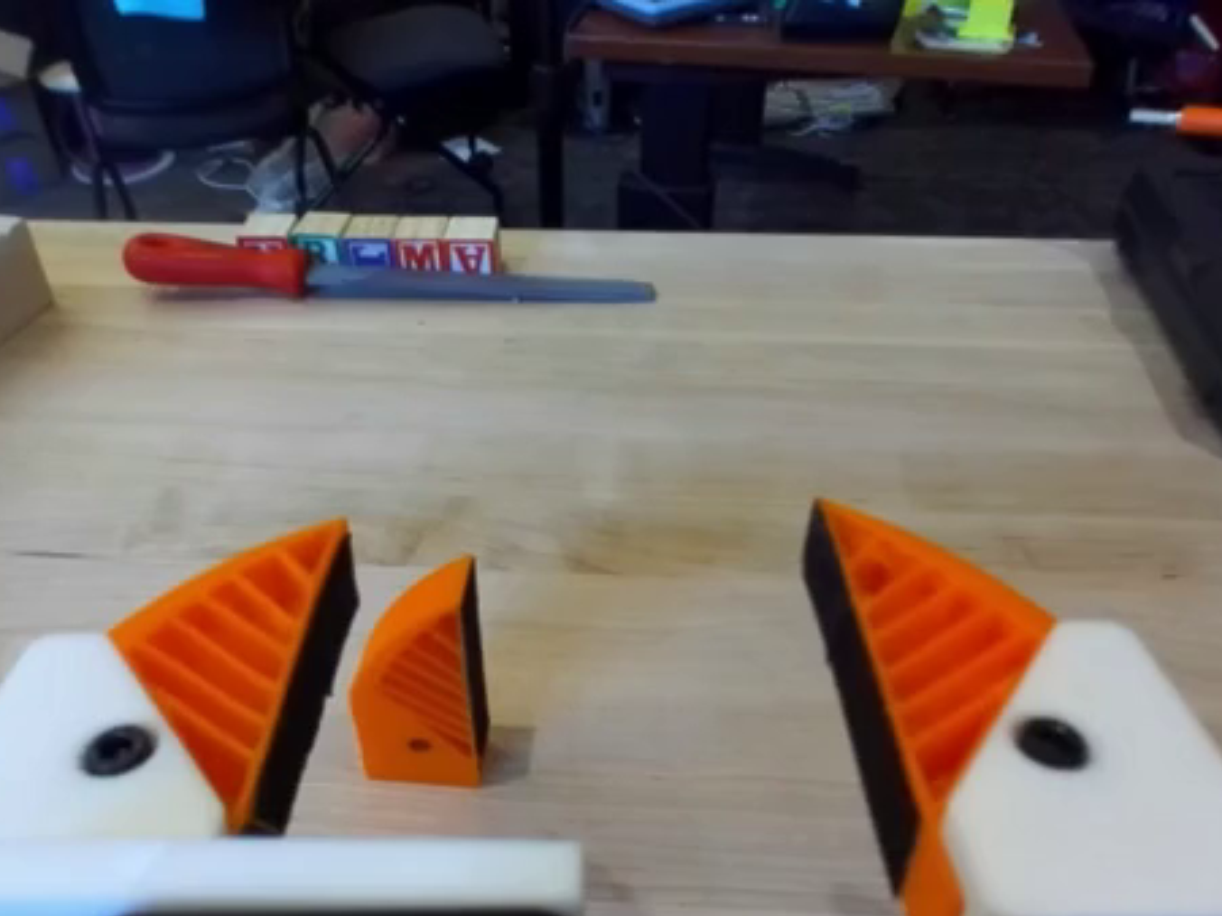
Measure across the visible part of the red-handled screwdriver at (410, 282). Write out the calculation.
Real size ≈ 29.0 cm
Edge pixels: (123, 255), (624, 303)
Size in the image = sqrt((624 - 123)^2 + (303 - 255)^2) = 503 px
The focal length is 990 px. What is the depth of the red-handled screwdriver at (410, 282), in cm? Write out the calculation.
Depth = focal length * real size / size in the image = 990 * 29.0 / 503 = 57.1 cm
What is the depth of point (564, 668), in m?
0.366
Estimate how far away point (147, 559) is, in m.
0.413
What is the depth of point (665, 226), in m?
1.566
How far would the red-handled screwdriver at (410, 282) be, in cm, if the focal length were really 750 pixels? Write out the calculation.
Depth = focal length * real size / size in the image = 750 * 29.0 / 503 = 43.2 cm
